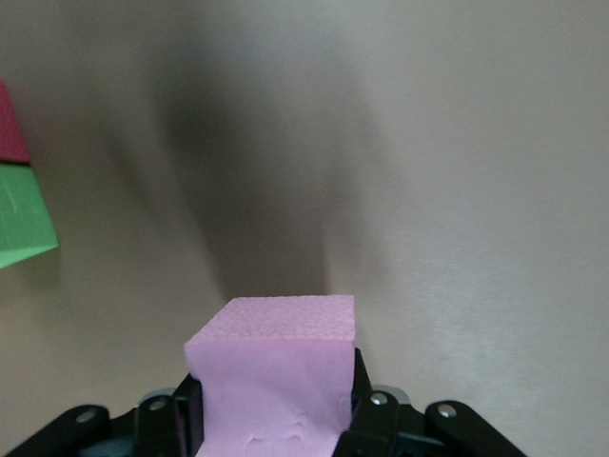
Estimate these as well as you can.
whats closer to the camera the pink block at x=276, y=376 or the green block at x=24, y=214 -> the pink block
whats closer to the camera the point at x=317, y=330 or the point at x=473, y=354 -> the point at x=317, y=330
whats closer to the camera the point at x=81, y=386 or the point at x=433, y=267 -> the point at x=433, y=267
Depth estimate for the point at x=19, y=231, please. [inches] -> around 9.3 inches
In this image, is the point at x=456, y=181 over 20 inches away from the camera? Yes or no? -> no
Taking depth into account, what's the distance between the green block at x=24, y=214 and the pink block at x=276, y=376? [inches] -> around 8.8 inches
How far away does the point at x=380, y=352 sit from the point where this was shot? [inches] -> around 9.3 inches
